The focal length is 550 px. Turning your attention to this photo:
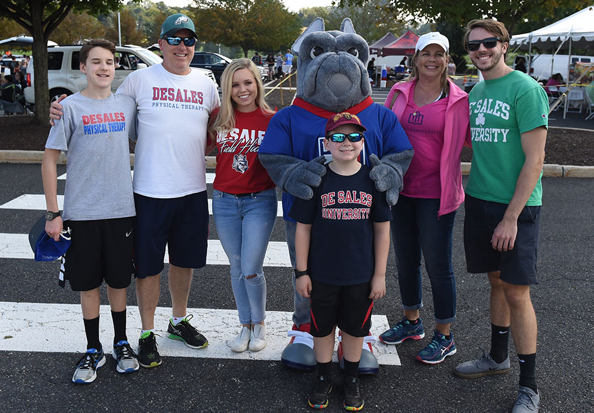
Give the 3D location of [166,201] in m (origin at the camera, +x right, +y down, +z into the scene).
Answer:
(-0.79, -0.03, 3.31)

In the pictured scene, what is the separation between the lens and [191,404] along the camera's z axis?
9.95ft

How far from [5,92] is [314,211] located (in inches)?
621

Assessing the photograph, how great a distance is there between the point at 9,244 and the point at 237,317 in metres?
2.88

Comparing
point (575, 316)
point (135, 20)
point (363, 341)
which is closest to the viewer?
point (363, 341)

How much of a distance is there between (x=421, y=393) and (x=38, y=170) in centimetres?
771

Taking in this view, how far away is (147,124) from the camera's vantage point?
129 inches

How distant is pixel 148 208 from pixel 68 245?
19.5 inches

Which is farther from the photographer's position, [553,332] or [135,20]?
[135,20]

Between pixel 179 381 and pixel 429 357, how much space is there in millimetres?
1553

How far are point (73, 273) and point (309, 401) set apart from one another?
5.04ft

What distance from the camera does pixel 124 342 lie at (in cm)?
340

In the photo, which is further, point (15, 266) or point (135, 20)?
point (135, 20)

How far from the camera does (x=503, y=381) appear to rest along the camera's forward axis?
3270mm

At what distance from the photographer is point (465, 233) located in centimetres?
326

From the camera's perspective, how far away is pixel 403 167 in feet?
10.3

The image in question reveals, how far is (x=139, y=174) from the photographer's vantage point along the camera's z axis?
3336 millimetres

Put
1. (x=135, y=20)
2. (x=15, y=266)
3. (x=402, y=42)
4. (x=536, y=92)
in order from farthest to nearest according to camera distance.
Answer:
1. (x=135, y=20)
2. (x=402, y=42)
3. (x=15, y=266)
4. (x=536, y=92)

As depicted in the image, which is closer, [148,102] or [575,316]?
[148,102]

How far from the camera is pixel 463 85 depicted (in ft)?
86.5

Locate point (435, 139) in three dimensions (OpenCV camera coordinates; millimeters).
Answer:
(842, -410, 3318)

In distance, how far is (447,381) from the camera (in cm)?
328

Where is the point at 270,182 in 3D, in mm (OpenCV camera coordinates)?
(-171, -150, 3486)
